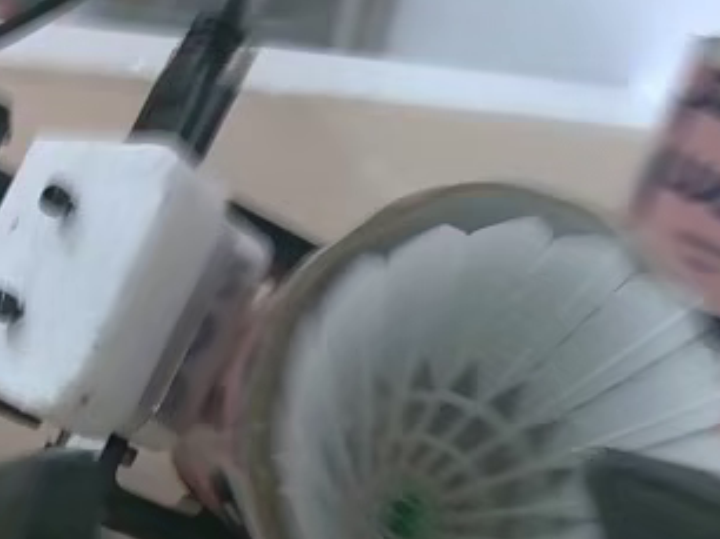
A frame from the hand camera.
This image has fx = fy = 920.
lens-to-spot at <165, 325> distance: 0.164m
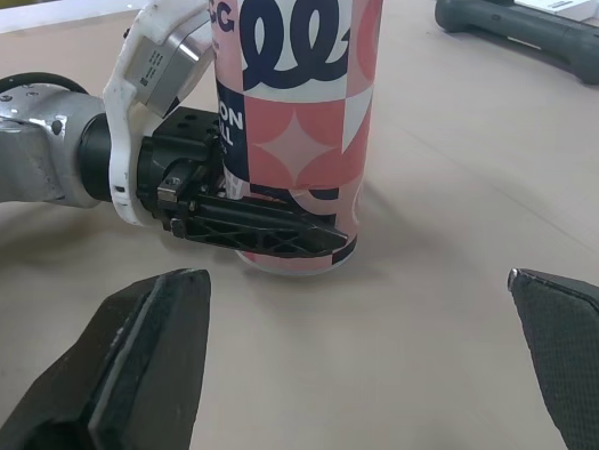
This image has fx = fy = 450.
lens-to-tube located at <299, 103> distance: 0.175m
